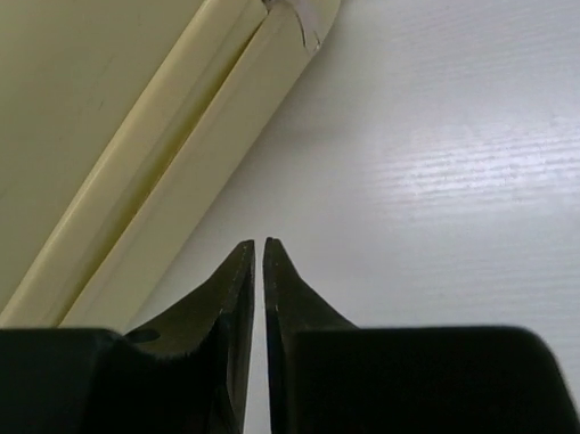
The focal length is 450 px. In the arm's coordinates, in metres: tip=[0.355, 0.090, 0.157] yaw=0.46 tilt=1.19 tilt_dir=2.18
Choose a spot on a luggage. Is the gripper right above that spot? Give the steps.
Luggage: pixel (105, 59)
Spot straight below the gripper: (345, 282)
Error right in the image ≈ -0.048 m
Error up in the image ≈ 0.066 m
Image right, in the arm's axes = (cos(yaw), sin(yaw)) = (cos(0.46), sin(0.46)) = (0.896, 0.444)
Image up, in the arm's axes = (-sin(yaw), cos(yaw)) = (-0.444, 0.896)
Move = error right × image right + error up × image up = -0.048 × (0.896, 0.444) + 0.066 × (-0.444, 0.896) = (-0.072, 0.038) m
New position = tip + move = (0.355, 0.090) + (-0.072, 0.038) = (0.283, 0.128) m
Length of the move = √((-0.072)² + 0.038²) = 0.081 m
Lined up (within 0.02 m)? 0.081 ≥ 0.02, so no
